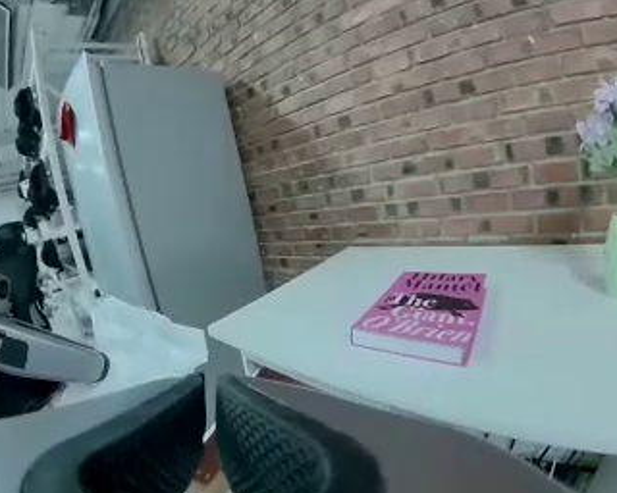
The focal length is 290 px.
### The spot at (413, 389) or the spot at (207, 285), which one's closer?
That's the spot at (413, 389).

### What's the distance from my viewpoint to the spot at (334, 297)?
26.9 inches, roughly.

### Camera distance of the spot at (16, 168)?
Depth: 123.5 inches.

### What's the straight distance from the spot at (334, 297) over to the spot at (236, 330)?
It comes to 9.2 inches.

